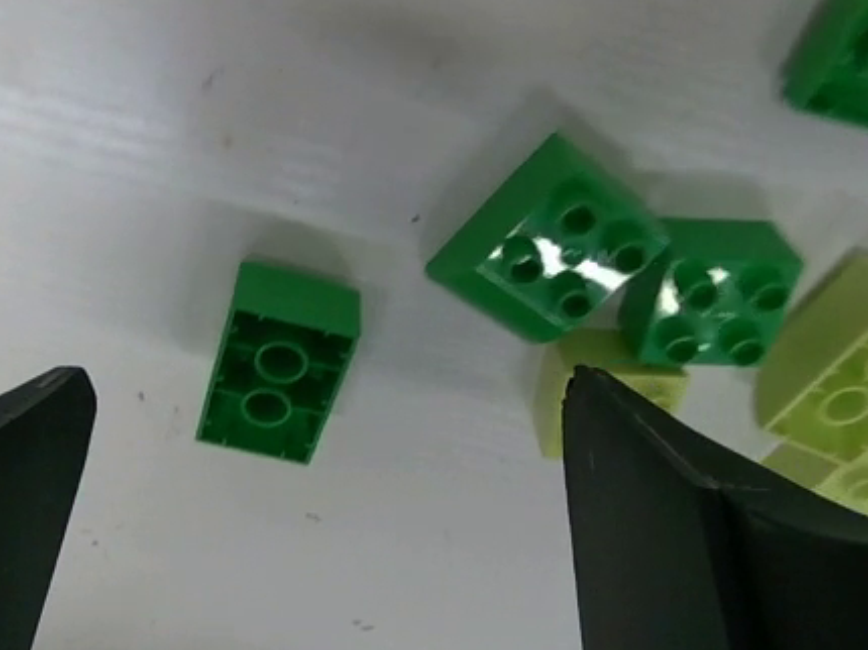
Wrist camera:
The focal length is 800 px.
If the image were mistakenly rotated 180 degrees, which side of centre would the green brick @ (x=293, y=330) land on, left or right?
Options: right | left
right
If someone pokes the left side of the green brick @ (x=293, y=330) from the camera's perspective, does it slide closer or farther with respect to the pale yellow-green brick @ (x=588, y=346)?
Options: farther | closer
closer
Facing the same way as the lens, would the pale yellow-green brick @ (x=588, y=346) be off to your left or right?
Options: left | right
right
